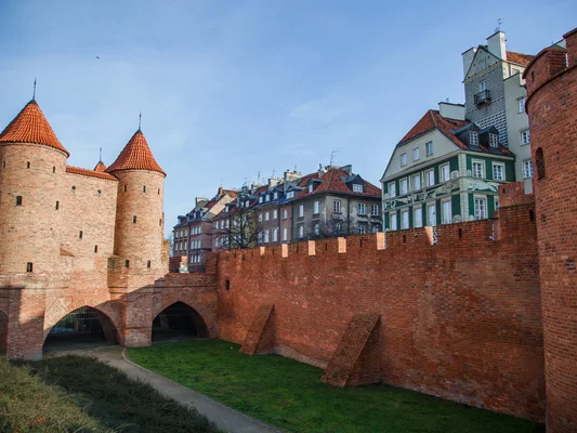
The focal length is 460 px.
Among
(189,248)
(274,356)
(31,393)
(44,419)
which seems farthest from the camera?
(189,248)

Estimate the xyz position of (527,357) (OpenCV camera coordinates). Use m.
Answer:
(5.07, 2.99, 9.76)

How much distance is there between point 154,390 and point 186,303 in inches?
485

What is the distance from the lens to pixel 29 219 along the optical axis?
18.4 m

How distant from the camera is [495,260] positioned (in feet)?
35.1

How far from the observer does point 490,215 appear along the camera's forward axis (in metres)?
24.1

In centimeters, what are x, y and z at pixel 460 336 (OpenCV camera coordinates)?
(421, 292, 1126)

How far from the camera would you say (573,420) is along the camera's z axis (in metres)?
6.81

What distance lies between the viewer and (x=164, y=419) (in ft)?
28.4

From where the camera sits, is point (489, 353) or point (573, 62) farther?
point (489, 353)

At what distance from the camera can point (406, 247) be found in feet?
43.2

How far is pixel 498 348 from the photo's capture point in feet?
34.0

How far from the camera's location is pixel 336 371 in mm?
13420

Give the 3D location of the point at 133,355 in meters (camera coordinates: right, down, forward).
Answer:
(-6.53, 5.87, 19.44)

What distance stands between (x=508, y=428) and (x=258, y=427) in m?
5.25

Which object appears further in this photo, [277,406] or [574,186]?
[277,406]

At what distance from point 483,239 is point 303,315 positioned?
8.35 metres

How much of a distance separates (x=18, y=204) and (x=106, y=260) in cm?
501

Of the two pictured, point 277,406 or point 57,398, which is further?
point 277,406

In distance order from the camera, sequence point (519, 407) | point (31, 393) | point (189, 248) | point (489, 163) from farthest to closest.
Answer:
1. point (189, 248)
2. point (489, 163)
3. point (519, 407)
4. point (31, 393)

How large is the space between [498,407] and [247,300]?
1338 centimetres

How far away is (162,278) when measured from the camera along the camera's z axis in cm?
2316

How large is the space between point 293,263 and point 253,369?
14.4 feet
